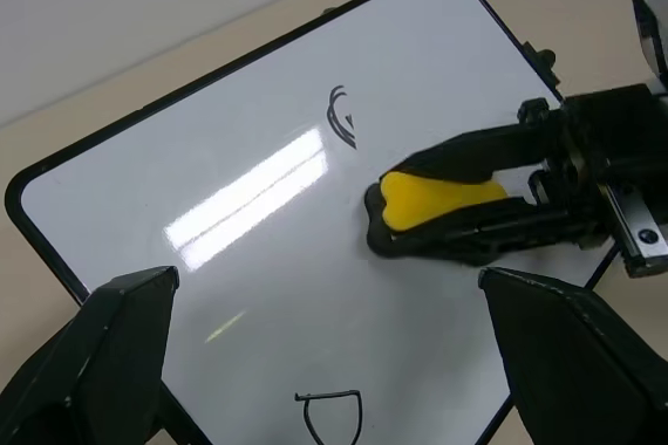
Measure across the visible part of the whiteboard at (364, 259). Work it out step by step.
Physical size ≈ 19.1 cm
Endpoints: (219, 73), (489, 419)
Size in the image = √((489 − 219)² + (419 − 73)²) = 439 px
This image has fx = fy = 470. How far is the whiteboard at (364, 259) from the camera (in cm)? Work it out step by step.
Depth = focal length × physical size ÷ size in the image = 470 × 19.1 ÷ 439 = 20.4 cm
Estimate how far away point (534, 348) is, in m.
0.085
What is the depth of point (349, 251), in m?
0.199
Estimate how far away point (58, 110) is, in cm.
38.7
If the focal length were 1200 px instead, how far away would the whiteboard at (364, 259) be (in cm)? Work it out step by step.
Depth = focal length × physical size ÷ size in the image = 1200 × 19.1 ÷ 439 = 52.2 cm
